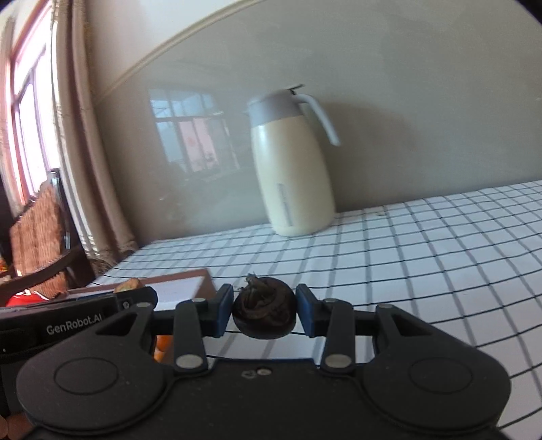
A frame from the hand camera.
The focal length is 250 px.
Which is the far one, the surface at (322, 201) or the surface at (169, 127)? Looks like the surface at (169, 127).
Compute the depth of the surface at (128, 255) in camera coordinates. Measure in centimeters. Looks like 73.2 cm.
camera to the surface at (397, 134) distance pls
Measure in centimeters. Maybe 43.6 cm.
Give me the direct distance from the surface at (322, 201) to the surface at (397, 134). Measure in centimeters. About 21.8 cm.
What's the range from the camera to the surface at (371, 159)? Measure in centimeters. The depth is 47.5 cm.
Distance of the surface at (77, 100) from the lens? Measure in centimeters. Somewhere near 56.7 cm.
